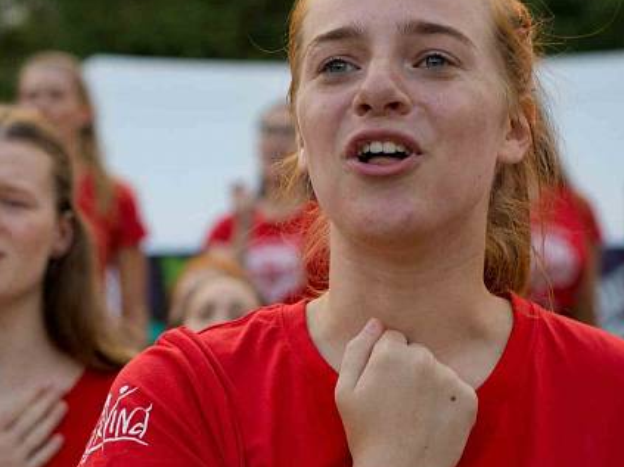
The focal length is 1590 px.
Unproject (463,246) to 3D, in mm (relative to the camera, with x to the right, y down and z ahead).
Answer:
(193, 17, 2041)

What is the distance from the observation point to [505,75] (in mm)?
2097

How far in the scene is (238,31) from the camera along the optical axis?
19.1 metres

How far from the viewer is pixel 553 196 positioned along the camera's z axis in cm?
256

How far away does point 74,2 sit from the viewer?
19.0 m

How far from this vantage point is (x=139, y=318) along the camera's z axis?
570cm

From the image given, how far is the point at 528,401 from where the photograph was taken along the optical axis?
6.41ft

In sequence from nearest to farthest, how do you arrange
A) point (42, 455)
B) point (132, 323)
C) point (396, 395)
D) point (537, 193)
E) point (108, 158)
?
point (396, 395)
point (537, 193)
point (42, 455)
point (132, 323)
point (108, 158)

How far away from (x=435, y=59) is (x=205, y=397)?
0.50 meters

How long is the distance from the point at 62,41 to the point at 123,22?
0.77 m

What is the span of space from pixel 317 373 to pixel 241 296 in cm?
272

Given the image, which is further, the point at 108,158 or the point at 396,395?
the point at 108,158

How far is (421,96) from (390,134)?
0.21ft

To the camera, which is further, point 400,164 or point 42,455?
point 42,455

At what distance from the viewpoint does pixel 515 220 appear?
2.30m

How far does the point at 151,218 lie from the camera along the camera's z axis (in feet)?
30.5

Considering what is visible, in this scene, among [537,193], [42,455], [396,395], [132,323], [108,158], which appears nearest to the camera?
[396,395]

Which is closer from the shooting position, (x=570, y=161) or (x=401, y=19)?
(x=401, y=19)

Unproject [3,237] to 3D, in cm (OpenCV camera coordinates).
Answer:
(-62, 1, 318)

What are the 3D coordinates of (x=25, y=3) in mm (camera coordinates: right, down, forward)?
(-3560, -2866, 19598)

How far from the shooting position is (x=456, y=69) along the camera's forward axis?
199 centimetres

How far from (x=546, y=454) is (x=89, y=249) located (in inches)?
67.3

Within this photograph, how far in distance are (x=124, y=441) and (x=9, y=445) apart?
1.07 meters
